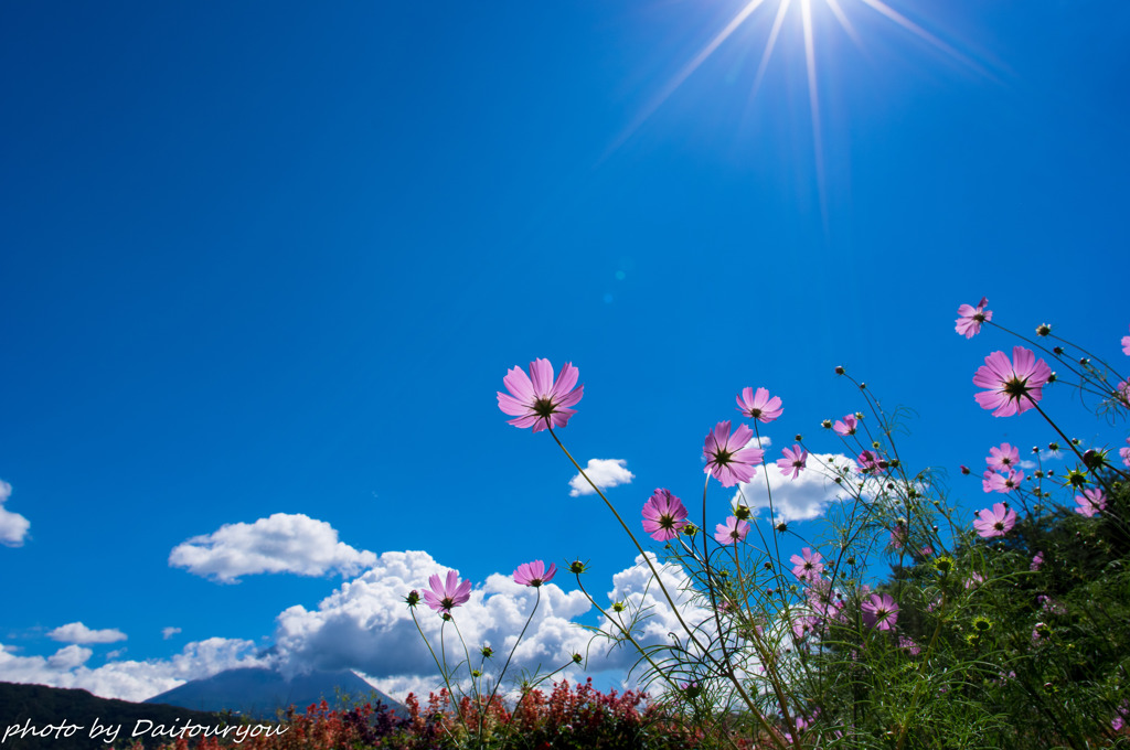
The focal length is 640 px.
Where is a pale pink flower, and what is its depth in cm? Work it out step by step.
Position in the image: (540, 395)
Endpoints: (499, 405), (583, 386)
Size in the image = √((583 − 499)² + (405 − 386)²) = 86 px
True size ≈ 7.2 cm
Depth = focal length × true size / size in the image = 640 × 7.2 / 86 = 53.6 cm
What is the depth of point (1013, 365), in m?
0.548
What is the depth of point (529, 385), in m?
0.530
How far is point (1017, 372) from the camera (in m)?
0.547
